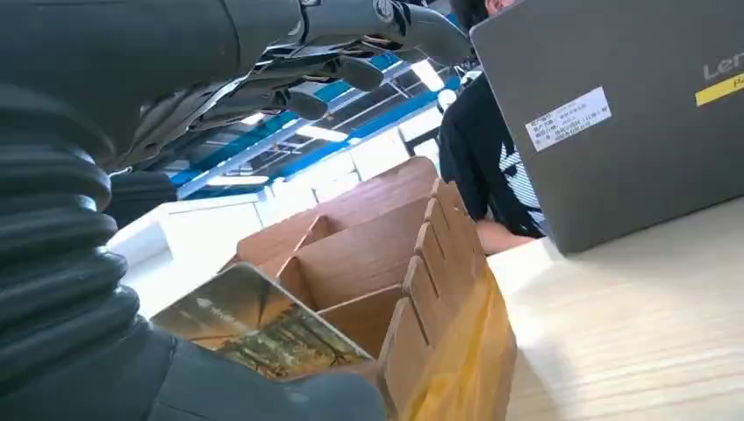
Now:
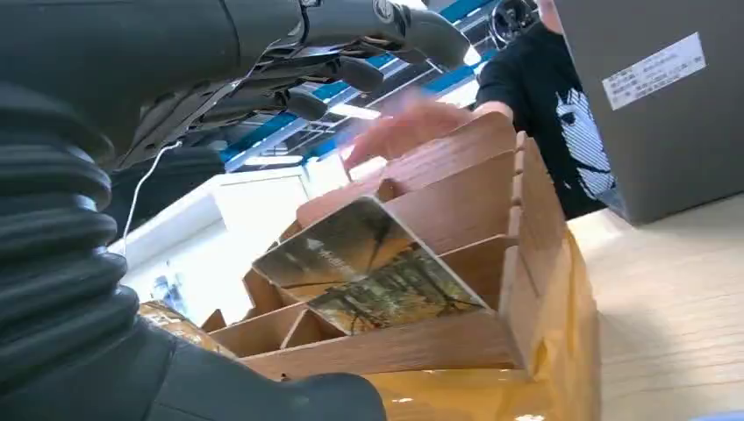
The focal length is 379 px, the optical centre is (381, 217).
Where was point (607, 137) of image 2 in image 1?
[535, 178]
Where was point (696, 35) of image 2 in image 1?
[600, 88]
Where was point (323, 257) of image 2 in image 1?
[215, 314]
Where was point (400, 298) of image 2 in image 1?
[293, 350]
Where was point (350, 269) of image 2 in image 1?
[242, 325]
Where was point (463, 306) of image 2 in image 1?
[351, 358]
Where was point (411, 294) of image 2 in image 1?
[302, 347]
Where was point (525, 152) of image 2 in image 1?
[439, 198]
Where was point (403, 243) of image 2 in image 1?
[284, 303]
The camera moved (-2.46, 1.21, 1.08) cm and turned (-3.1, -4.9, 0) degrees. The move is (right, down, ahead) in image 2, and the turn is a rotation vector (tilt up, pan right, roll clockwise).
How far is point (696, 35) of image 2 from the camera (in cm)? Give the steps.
Same point in image 1: (600, 88)
Lens distortion: small
Without the rotation = (600, 88) rotated by (3.1, 4.9, 0) degrees = (651, 57)
Disparity in x = 651 - 696 = -45 px
Pixels from centre = 651 - 381 = 270 px
Depth = (focal length * move right - pixels from centre * move ahead) / disparity = (379 * (-2.46) - 270 * 1.08) / (-45) = (-932.34 - 291.6) / (-45) = -1223.94 / (-45) = 27.2 cm
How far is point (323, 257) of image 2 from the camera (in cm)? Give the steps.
Same point in image 1: (215, 314)
Lens distortion: small
Without the rotation = (215, 314) rotated by (3.1, 4.9, 0) degrees = (254, 290)
Disparity in x = 254 - 323 = -69 px
Pixels from centre = 254 - 381 = -127 px
Depth = (focal length * move right - pixels from centre * move ahead) / disparity = (379 * (-2.46) - (-127) * 1.08) / (-69) = (-932.34 - (-137.16)) / (-69) = -795.18 / (-69) = 11.5 cm
